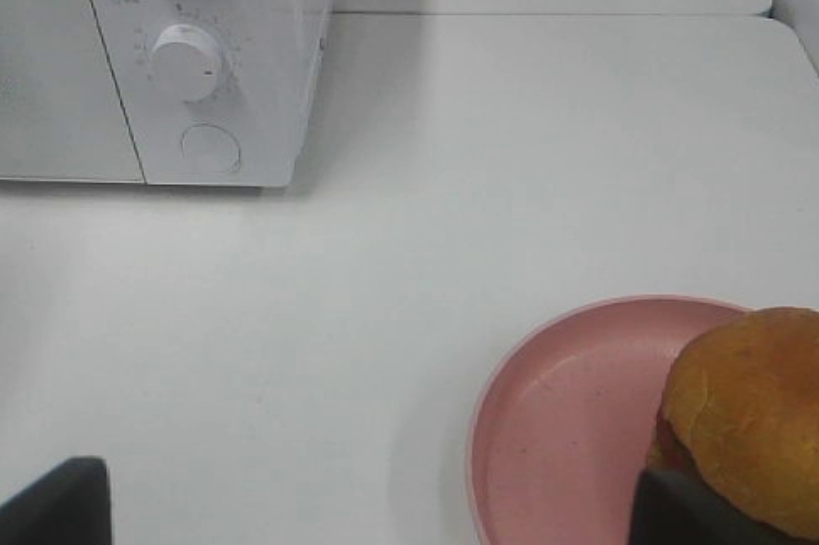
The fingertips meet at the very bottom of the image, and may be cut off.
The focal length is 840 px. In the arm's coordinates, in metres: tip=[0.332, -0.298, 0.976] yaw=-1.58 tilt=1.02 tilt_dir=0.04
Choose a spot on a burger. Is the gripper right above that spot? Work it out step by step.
Burger: at (801, 425)
Spot straight below the gripper: below the picture
Gap right in the picture: about 0.132 m
Gap up in the picture: about 0.088 m
Picture right, in the arm's axes = (cos(yaw), sin(yaw)) = (cos(-1.58), sin(-1.58)) = (-0.009, -1.000)
Picture up, in the arm's axes = (-sin(yaw), cos(yaw)) = (1.000, -0.009)
Move = gap right * picture right + gap up * picture up = 0.132 * (-0.009, -1.000) + 0.088 * (1.000, -0.009) = (0.087, -0.133) m
New position = tip + move = (0.332, -0.298) + (0.087, -0.133) = (0.419, -0.431) m
Length of the move = sqrt(0.087^2 + (-0.133)^2) = 0.159 m
Lined up (within 0.02 m)? 0.159 >= 0.02, so no
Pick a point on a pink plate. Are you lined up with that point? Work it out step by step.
Pink plate: at (564, 437)
Spot straight below the gripper: below the picture
Gap right in the picture: about 0.076 m
Gap up in the picture: about 0.143 m
Picture right, in the arm's axes = (cos(yaw), sin(yaw)) = (cos(-1.58), sin(-1.58)) = (-0.009, -1.000)
Picture up, in the arm's axes = (-sin(yaw), cos(yaw)) = (1.000, -0.009)
Move = gap right * picture right + gap up * picture up = 0.076 * (-0.009, -1.000) + 0.143 * (1.000, -0.009) = (0.142, -0.077) m
New position = tip + move = (0.332, -0.298) + (0.142, -0.077) = (0.474, -0.375) m
Length of the move = sqrt(0.142^2 + (-0.077)^2) = 0.162 m
Lined up (within 0.02 m)? 0.162 >= 0.02, so no
